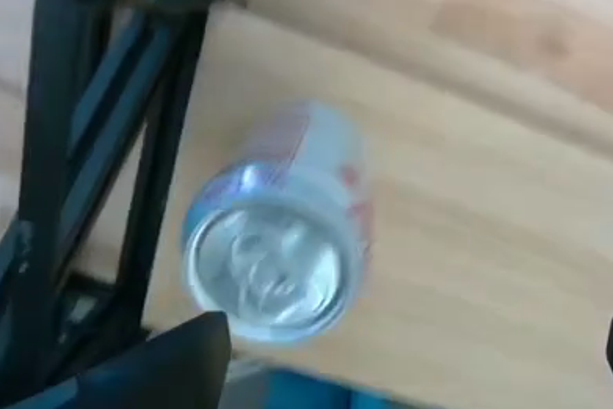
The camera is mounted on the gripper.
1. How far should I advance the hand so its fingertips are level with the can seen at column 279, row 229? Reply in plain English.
The forward distance from the fingertips along the gripper's axis to the can seen at column 279, row 229 is 5.5 centimetres.
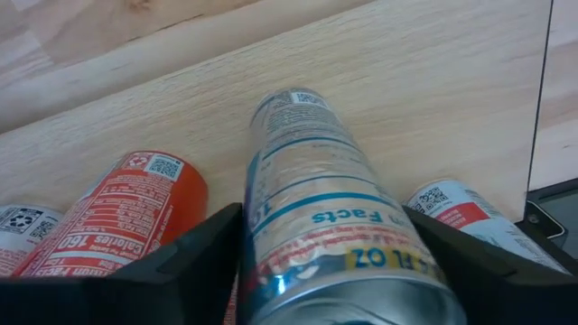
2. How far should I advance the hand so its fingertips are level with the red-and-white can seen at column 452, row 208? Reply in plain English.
The forward distance from the fingertips along the gripper's axis to the red-and-white can seen at column 452, row 208 is 6.7 centimetres.
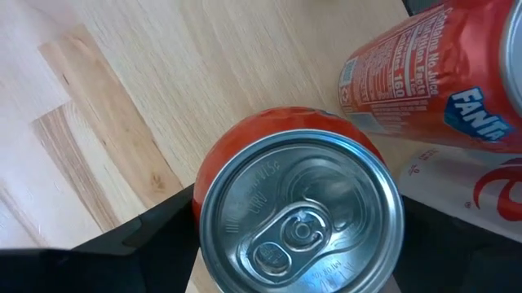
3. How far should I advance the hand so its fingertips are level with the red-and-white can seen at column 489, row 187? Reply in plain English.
The forward distance from the fingertips along the gripper's axis to the red-and-white can seen at column 489, row 187 is 1.2 centimetres.
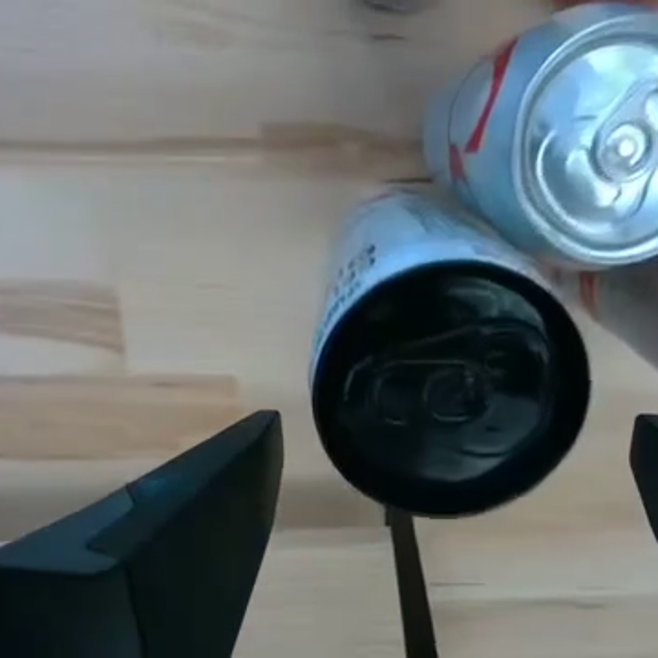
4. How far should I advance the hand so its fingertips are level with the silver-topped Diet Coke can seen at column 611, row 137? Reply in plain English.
The forward distance from the fingertips along the gripper's axis to the silver-topped Diet Coke can seen at column 611, row 137 is 4.4 centimetres.
